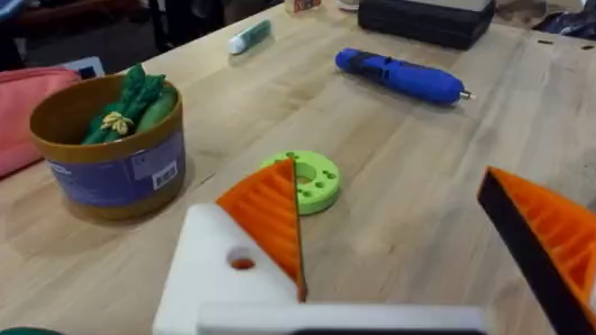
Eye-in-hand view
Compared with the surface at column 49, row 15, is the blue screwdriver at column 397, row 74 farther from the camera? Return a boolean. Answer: false
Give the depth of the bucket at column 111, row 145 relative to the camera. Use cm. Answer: The depth of the bucket at column 111, row 145 is 33.6 cm.
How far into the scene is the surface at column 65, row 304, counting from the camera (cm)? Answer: Along the camera's viewing axis, the surface at column 65, row 304 is 32.9 cm out.
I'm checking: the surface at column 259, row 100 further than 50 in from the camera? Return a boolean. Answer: false
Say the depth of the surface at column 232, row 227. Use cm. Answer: The estimated depth of the surface at column 232, row 227 from the camera is 14.3 cm.
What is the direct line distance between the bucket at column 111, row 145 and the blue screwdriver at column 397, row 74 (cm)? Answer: The distance separating the bucket at column 111, row 145 and the blue screwdriver at column 397, row 74 is roughly 41.6 cm.
